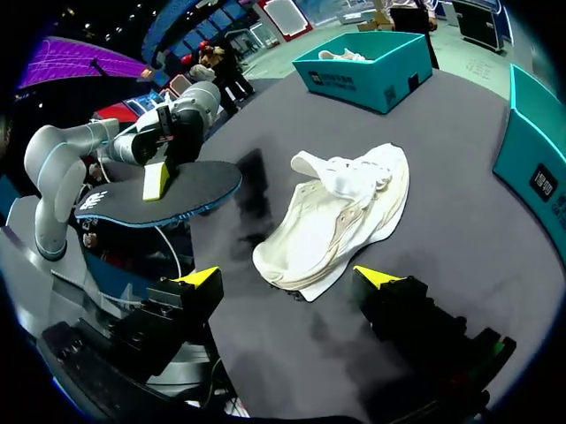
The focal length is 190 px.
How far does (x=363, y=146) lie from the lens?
1.192ft

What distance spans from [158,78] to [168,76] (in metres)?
0.379

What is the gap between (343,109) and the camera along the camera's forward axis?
0.461 m

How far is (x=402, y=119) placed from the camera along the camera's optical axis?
1.112 feet

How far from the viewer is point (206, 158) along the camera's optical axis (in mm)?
785

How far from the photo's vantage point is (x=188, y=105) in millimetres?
256

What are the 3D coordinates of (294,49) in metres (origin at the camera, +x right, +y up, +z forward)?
(0.225, 4.676, 4.269)

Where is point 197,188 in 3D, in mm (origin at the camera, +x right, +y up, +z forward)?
(-83, 13, 161)

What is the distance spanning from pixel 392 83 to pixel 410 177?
0.791 feet

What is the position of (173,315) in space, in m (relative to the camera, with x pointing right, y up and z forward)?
(-0.045, -0.045, 0.055)

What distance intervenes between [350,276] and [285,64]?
4807mm

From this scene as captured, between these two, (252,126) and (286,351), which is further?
(252,126)

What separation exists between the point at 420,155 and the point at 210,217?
55.2 centimetres

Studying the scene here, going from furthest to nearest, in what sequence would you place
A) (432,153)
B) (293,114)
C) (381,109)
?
(293,114) > (381,109) > (432,153)

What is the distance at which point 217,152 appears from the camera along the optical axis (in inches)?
29.35

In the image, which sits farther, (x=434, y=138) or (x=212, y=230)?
(x=212, y=230)

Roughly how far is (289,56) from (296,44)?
1422 mm

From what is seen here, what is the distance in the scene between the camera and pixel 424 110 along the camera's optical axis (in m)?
0.315

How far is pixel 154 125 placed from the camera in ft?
0.676

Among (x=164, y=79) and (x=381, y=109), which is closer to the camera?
(x=381, y=109)

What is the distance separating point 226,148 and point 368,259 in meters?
0.658

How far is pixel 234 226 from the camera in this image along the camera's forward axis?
0.442 meters

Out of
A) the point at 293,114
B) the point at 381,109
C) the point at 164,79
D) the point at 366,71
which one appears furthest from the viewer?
the point at 164,79
